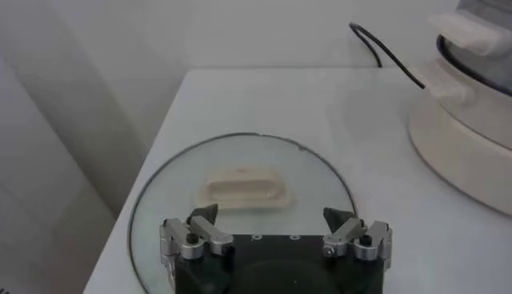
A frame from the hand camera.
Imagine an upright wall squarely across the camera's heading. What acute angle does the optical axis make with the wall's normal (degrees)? 44
